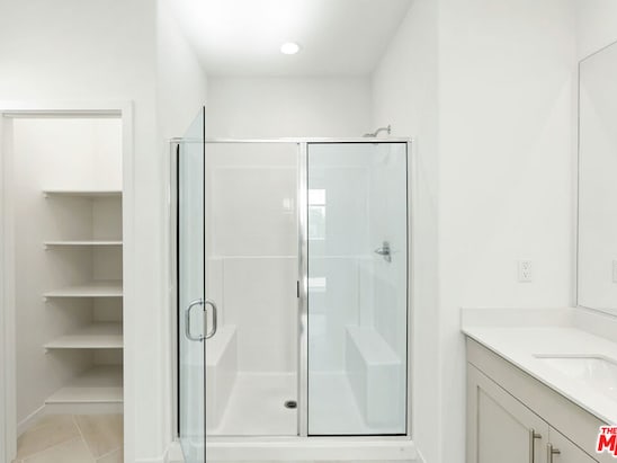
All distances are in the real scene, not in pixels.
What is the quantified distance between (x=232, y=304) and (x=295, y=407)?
1.05 metres

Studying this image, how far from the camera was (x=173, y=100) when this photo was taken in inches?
105

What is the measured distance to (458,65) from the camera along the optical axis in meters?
2.12

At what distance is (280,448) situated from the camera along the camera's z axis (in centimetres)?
256

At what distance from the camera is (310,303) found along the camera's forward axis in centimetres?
266

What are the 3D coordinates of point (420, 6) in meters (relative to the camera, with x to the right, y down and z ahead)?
(0.63, -1.28, 2.42)

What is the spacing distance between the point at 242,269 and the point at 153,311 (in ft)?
4.40

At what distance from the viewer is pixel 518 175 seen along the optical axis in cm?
214

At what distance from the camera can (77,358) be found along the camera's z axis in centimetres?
350

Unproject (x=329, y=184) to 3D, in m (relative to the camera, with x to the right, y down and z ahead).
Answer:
(0.13, -0.30, 2.64)

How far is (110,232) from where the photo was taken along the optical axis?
382 centimetres

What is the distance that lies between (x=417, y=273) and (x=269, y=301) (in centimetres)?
159

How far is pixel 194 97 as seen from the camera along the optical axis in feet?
10.7

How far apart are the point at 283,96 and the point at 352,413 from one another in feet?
9.15

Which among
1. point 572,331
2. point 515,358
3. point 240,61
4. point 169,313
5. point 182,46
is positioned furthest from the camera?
point 240,61

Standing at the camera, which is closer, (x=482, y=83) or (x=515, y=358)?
(x=515, y=358)

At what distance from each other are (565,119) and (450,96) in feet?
1.91

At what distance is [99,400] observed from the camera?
3.12 m

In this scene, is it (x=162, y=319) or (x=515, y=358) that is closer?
(x=515, y=358)

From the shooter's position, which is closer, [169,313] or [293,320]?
[169,313]

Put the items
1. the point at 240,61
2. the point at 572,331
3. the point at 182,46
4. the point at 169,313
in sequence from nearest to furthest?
the point at 572,331 → the point at 169,313 → the point at 182,46 → the point at 240,61

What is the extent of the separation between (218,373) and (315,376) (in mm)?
737

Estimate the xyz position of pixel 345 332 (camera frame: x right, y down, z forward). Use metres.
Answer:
(0.23, 0.64, 2.66)
